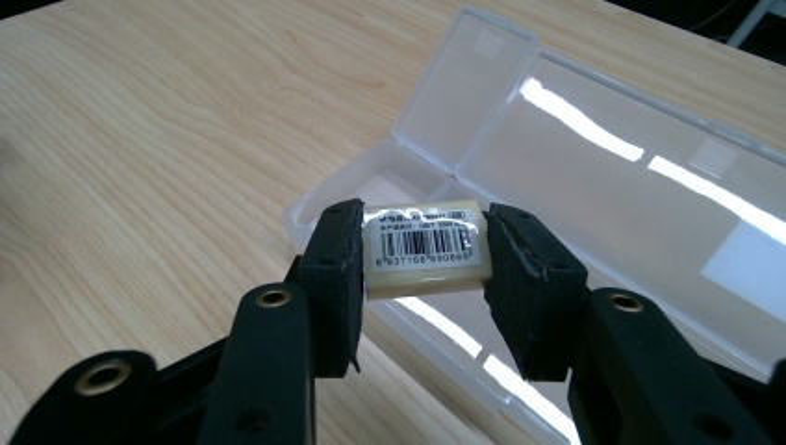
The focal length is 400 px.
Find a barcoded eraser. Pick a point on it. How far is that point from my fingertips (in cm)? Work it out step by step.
Where the fingertips would meet: at (424, 245), depth ≈ 11.2 cm
Barcoded eraser: at (427, 256), depth ≈ 9.7 cm
Forward = object depth - fingertip depth = 9.7 - 11.2 = -1.5 cm
Right of the fingertips ≈ 0.0 cm
Down from the fingertips ≈ 0.2 cm
Straight-line distance = √(forward² + right² + down²) = √((-1.5)² + 0.0² + 0.2²) = 1.5 cm
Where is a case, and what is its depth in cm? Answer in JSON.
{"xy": [651, 184], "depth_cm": 17.0}
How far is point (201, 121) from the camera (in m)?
0.240
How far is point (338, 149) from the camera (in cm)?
23.1
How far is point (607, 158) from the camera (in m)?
0.177
